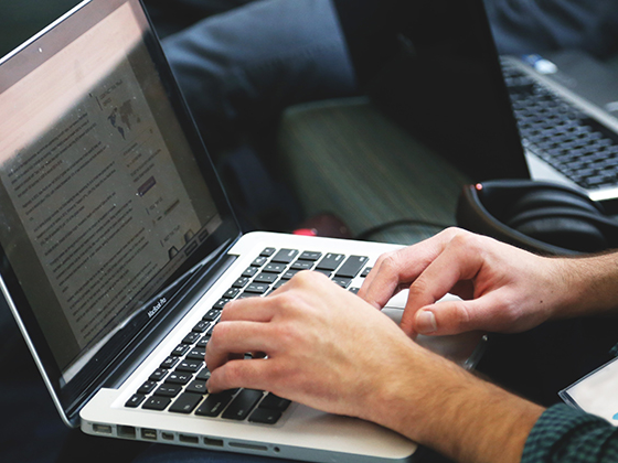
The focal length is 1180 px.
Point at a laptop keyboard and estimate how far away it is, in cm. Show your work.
Position in the image: (190, 354)
Endpoints: (168, 411), (322, 255)
Size in pixels = √((322 − 168)² + (411 − 255)²) = 219 px
True size ≈ 15.7 cm
Distance from the camera = focal length × true size / size in pixels = 1180 × 15.7 / 219 = 84.6 cm
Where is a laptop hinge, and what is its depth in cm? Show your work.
Position in the image: (160, 326)
Endpoints: (72, 417), (228, 247)
Size in pixels = √((228 − 72)² + (417 − 247)²) = 231 px
True size ≈ 17.5 cm
Distance from the camera = focal length × true size / size in pixels = 1180 × 17.5 / 231 = 89.4 cm
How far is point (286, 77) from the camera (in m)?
1.422
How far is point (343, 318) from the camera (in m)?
0.787
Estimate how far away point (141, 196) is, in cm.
89.5
